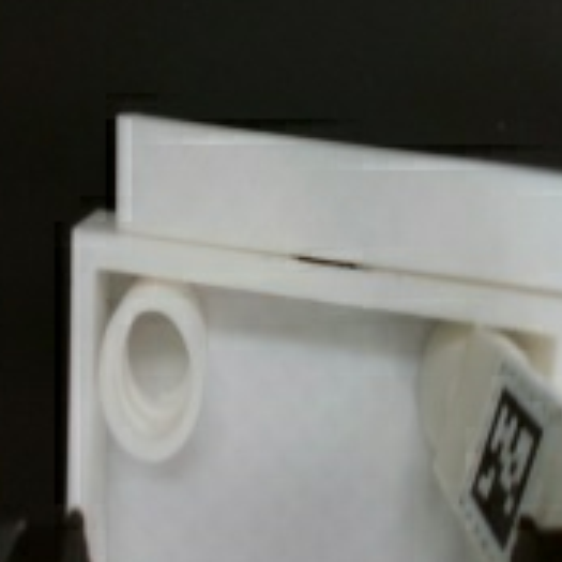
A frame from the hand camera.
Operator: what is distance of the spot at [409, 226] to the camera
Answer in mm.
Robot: ~167 millimetres.
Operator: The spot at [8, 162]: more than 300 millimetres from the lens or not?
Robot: No.
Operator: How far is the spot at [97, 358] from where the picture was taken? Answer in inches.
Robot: ~6 inches.
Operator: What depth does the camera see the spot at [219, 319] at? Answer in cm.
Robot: ~19 centimetres.
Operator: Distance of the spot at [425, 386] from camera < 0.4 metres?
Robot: Yes.
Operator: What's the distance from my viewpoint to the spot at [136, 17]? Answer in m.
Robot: ~0.18 metres.
